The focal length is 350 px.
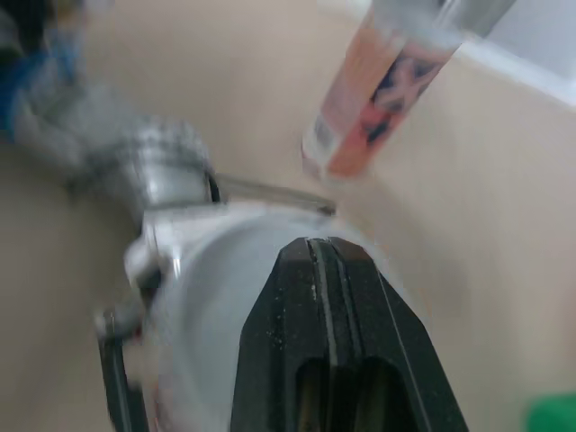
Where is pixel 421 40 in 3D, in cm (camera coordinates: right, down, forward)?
(8.4, -11.2, 22.5)

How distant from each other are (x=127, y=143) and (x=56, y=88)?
0.06m

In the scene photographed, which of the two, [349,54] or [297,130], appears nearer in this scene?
[349,54]

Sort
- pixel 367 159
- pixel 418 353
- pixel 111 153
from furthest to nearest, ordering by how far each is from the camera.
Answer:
pixel 367 159
pixel 111 153
pixel 418 353

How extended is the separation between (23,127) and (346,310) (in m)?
0.24

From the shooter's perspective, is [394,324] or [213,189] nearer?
[394,324]

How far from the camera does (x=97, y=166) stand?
22.3 centimetres

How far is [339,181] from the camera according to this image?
1.090 feet

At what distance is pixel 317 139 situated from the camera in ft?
1.04

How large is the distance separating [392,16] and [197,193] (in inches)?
7.34

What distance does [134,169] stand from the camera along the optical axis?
0.716ft

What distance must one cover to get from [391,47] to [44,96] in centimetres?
22.3

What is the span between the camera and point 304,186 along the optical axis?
321 millimetres

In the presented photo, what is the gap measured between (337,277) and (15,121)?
24.4 cm

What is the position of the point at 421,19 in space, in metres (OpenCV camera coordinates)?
(0.095, -0.141, 0.254)

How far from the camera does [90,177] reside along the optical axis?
0.23m

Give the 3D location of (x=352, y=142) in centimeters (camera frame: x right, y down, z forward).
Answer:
(5.1, -6.0, 29.2)

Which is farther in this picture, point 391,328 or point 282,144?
point 282,144

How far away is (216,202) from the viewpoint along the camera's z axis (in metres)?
0.24

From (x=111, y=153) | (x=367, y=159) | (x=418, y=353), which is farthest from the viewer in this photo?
(x=367, y=159)

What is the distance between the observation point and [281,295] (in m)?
0.07

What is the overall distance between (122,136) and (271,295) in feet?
0.64

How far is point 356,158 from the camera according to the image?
30.6cm
